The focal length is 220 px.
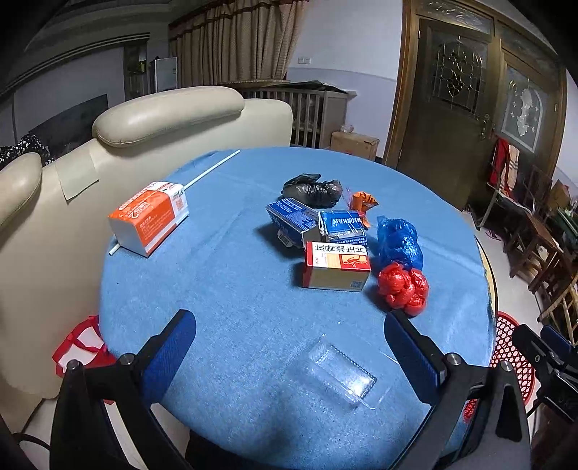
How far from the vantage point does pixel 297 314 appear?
0.261 meters

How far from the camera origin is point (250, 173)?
0.565 m

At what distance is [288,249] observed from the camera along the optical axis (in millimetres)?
347

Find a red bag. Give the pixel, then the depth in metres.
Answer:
(403,287), 0.249 metres

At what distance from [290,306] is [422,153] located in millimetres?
2573

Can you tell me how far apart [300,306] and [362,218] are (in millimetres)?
210

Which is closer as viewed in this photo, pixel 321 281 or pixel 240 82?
pixel 321 281

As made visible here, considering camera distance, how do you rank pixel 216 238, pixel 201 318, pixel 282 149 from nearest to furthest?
pixel 201 318
pixel 216 238
pixel 282 149

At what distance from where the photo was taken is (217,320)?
0.807 feet

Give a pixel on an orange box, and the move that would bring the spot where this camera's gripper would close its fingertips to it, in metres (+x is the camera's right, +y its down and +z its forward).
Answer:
(150,217), offset (-0.216, -0.083, 0.168)

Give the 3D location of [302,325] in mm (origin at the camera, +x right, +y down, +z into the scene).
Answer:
(17, 91, 249)

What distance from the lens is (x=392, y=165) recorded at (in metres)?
2.354

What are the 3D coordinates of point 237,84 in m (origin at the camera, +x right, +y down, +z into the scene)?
(-0.557, -1.795, 1.895)

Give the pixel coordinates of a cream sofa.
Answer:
(166, 116)

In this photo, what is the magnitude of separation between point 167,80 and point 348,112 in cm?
332.1

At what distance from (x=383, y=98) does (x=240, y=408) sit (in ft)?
9.065

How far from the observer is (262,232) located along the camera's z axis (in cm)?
37.6

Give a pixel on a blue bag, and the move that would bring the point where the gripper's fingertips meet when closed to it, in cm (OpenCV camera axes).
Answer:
(397, 240), offset (15.6, -4.5, 15.7)

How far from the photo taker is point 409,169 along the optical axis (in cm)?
223.8

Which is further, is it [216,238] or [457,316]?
[216,238]

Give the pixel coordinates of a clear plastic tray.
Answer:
(340, 372)

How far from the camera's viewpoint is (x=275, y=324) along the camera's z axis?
0.815 feet

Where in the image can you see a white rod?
[212,168]
